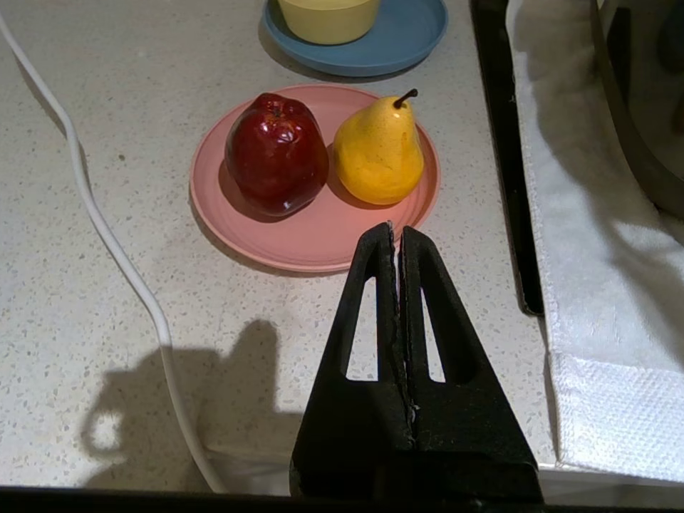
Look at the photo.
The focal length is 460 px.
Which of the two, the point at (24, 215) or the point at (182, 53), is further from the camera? the point at (182, 53)
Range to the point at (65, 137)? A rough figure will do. roughly 40 cm
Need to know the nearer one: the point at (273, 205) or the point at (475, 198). the point at (273, 205)
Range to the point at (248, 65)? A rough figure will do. roughly 46 cm
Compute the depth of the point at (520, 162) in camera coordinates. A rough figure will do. roughly 39 cm
